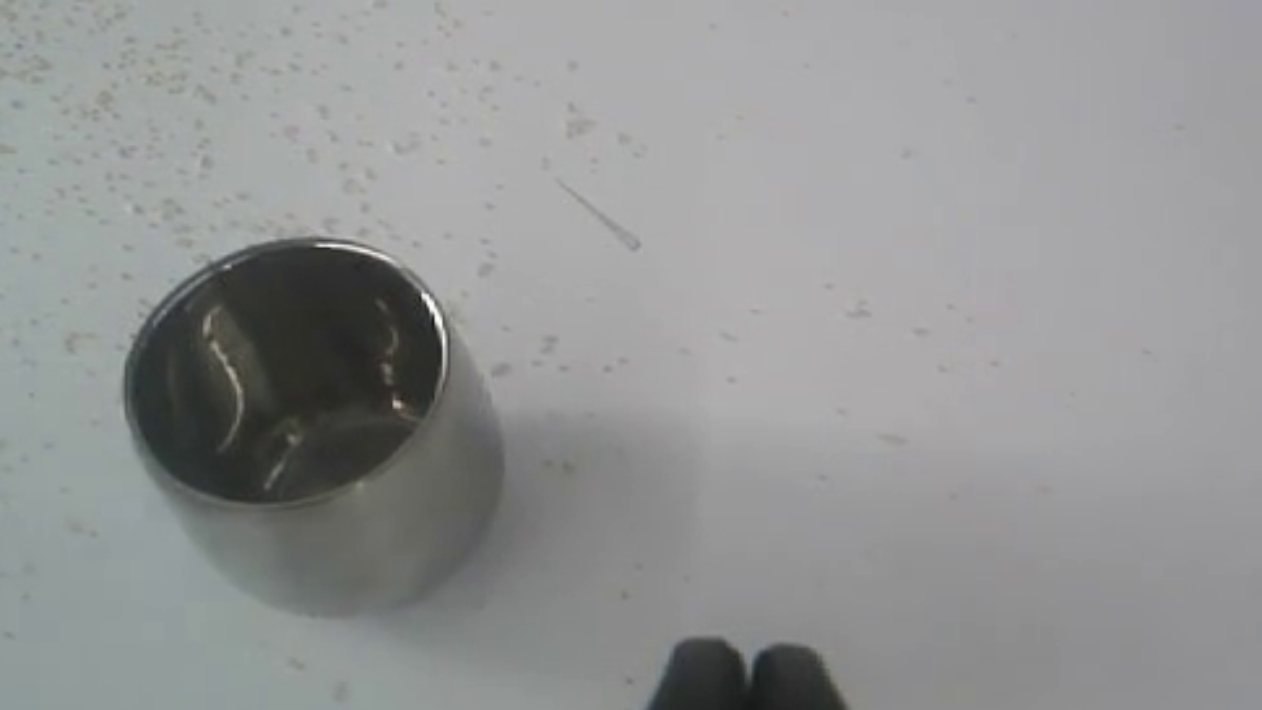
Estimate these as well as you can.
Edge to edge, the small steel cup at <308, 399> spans 72mm.
